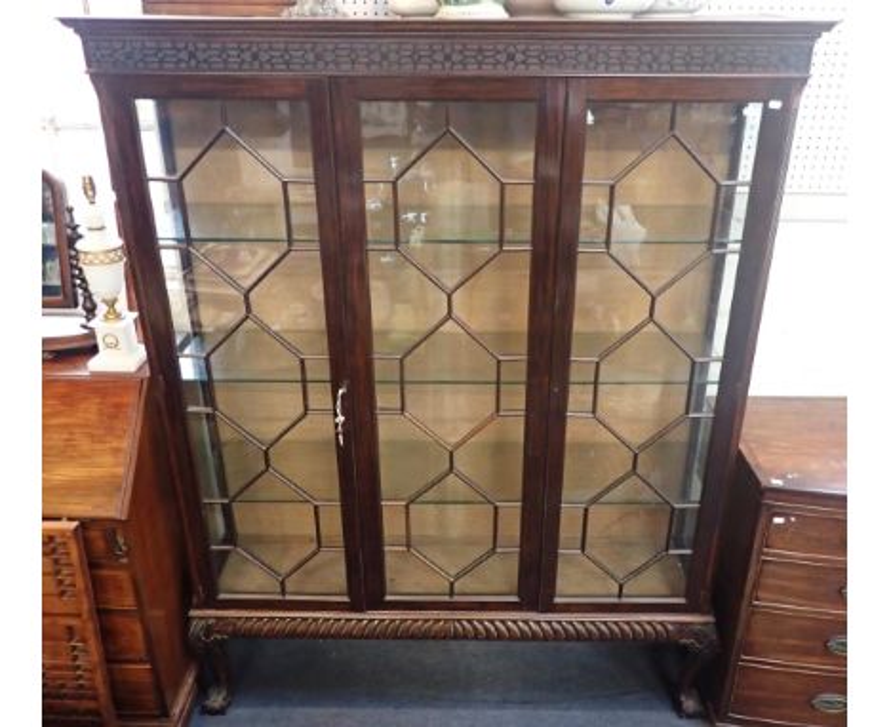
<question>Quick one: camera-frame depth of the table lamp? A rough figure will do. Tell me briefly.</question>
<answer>Depth: 2.0 meters.</answer>
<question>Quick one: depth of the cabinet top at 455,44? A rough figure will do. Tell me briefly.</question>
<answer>Depth: 1.7 meters.</answer>
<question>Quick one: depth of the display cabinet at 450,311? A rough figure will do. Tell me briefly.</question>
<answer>Depth: 2.0 meters.</answer>
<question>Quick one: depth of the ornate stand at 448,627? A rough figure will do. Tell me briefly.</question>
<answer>Depth: 2.2 meters.</answer>
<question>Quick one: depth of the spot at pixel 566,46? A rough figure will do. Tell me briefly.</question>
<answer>Depth: 1.7 meters.</answer>
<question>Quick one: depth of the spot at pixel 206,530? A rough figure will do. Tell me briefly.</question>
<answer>Depth: 2.1 meters.</answer>
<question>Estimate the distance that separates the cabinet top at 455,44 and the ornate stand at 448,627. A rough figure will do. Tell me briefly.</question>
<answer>Best guess: 1.2 meters.</answer>
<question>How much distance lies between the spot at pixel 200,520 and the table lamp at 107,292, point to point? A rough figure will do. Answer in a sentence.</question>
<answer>It comes to 0.5 meters.</answer>
